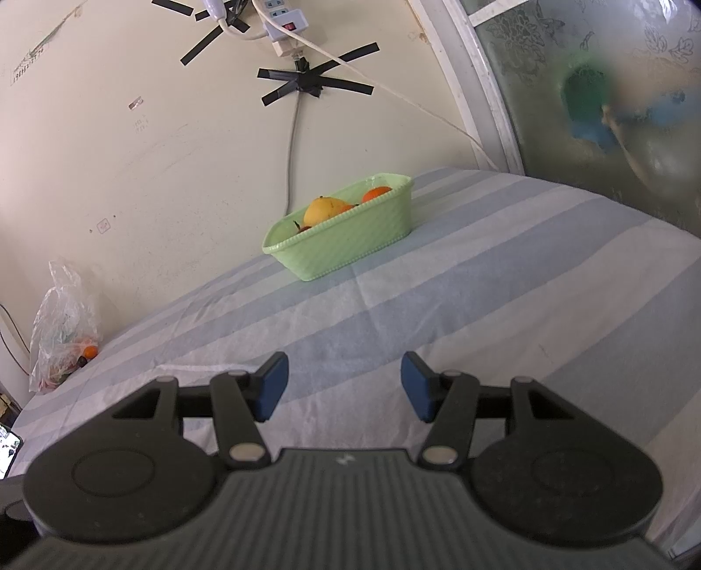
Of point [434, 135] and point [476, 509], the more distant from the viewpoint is point [434, 135].
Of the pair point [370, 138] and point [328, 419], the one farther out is point [370, 138].
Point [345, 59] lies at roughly 48.8cm from the camera.
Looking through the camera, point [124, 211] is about 53.8cm away.
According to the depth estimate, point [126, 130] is 47.7cm from the camera.
